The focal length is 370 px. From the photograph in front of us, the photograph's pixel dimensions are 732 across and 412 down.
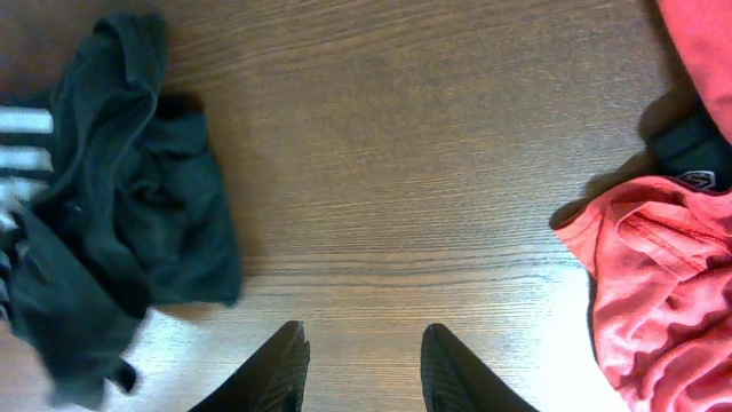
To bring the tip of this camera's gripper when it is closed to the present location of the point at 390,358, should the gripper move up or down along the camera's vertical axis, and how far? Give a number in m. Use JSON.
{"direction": "down", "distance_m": 0.091}

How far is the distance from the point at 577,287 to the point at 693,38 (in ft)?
0.526

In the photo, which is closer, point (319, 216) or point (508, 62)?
point (508, 62)

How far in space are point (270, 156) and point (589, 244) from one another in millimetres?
230

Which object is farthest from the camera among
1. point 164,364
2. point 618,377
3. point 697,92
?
point 164,364

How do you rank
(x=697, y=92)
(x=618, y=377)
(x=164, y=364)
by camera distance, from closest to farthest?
(x=697, y=92) < (x=618, y=377) < (x=164, y=364)

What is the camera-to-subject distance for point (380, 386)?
0.312 metres

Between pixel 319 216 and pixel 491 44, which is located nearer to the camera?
pixel 491 44

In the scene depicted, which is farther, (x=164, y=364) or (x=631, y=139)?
(x=164, y=364)

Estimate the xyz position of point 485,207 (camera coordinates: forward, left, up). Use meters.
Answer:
(0.256, -0.085, -0.002)

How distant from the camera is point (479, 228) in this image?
10.23 inches

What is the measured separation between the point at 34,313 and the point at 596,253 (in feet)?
1.324

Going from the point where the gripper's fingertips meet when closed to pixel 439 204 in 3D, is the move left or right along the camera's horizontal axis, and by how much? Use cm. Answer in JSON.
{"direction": "right", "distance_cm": 5.4}

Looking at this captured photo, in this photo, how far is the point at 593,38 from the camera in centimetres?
21.7

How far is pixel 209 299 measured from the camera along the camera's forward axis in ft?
0.991

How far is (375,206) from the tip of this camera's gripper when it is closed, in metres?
0.181

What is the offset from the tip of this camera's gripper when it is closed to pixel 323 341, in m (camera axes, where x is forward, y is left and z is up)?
(0.217, 0.033, -0.080)

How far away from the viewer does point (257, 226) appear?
29.6 centimetres

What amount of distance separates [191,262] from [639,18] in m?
0.339

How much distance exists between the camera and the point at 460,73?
0.778 ft

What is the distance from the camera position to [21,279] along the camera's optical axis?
0.915 ft

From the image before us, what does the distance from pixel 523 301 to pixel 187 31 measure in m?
0.313

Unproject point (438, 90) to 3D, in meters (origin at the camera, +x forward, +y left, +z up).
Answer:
(0.242, -0.050, 0.075)

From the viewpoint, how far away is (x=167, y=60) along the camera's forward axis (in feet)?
0.904

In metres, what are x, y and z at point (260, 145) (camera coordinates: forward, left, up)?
(0.279, 0.077, 0.044)

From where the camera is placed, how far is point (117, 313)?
0.901 ft

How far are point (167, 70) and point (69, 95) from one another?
0.222 ft
